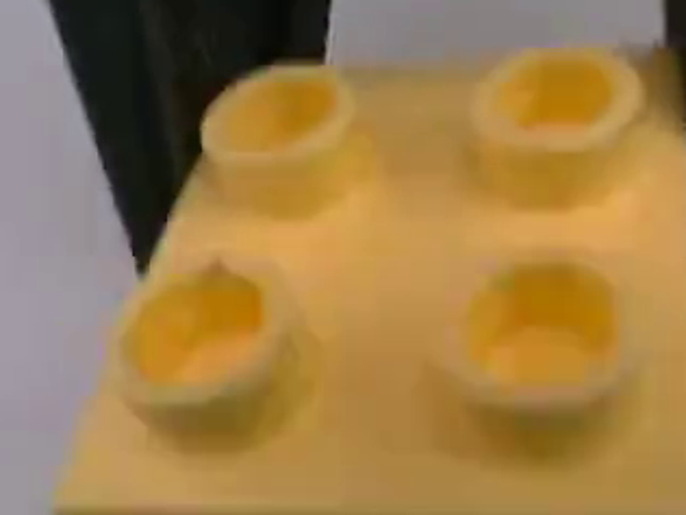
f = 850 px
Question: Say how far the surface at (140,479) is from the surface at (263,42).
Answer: Just about 42 mm.

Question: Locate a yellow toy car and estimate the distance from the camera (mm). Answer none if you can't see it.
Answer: none

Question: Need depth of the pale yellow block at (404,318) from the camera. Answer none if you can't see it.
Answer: Roughly 47 mm from the viewpoint.

